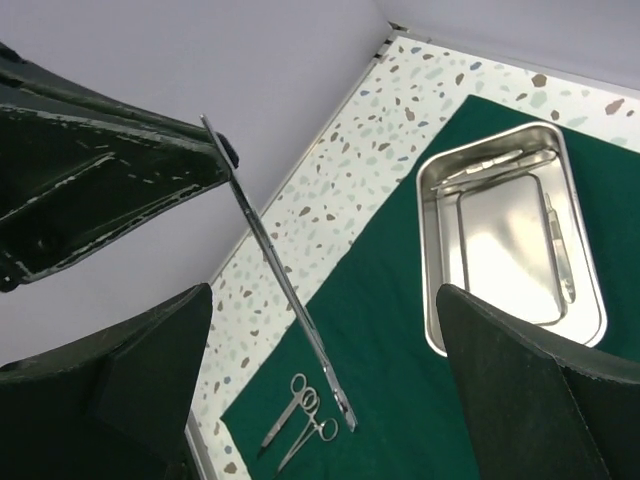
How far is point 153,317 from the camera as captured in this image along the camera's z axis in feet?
0.351

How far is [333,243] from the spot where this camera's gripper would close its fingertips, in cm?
43.9

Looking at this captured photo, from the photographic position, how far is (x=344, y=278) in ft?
1.807

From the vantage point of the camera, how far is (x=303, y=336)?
560 mm

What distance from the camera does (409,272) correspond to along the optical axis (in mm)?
491

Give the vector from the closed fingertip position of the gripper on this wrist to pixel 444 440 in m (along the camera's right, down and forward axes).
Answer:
(0.121, 0.182, 0.252)

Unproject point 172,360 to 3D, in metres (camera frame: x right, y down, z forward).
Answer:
(-0.045, 0.033, 0.112)

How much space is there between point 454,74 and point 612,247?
323mm

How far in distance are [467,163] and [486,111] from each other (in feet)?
0.294

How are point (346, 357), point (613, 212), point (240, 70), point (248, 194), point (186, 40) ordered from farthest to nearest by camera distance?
point (248, 194) → point (240, 70) → point (186, 40) → point (346, 357) → point (613, 212)

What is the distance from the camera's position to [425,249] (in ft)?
1.489

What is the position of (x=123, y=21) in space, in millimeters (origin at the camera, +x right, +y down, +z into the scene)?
(-262, -288, 497)

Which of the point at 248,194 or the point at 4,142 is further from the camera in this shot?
the point at 248,194

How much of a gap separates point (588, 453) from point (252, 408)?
56.6cm

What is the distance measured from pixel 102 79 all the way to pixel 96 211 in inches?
19.12

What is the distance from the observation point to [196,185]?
13.7cm

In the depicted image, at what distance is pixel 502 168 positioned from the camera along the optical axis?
45.8 cm

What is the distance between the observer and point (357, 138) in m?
0.635

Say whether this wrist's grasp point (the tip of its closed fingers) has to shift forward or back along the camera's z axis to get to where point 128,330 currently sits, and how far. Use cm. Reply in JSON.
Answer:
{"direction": "back", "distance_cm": 5.2}

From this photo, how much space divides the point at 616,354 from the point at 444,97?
38.5 centimetres

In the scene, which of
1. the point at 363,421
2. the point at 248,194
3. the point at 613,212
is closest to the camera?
the point at 613,212

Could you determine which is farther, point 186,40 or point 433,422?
point 186,40

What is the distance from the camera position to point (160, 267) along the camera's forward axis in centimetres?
72.8

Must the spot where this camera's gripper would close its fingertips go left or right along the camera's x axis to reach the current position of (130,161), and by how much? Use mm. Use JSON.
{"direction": "left", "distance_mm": 64}

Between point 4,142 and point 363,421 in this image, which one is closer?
point 4,142

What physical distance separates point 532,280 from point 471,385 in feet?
1.097

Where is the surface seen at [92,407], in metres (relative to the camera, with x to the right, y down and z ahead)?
(-0.045, 0.031, 0.074)
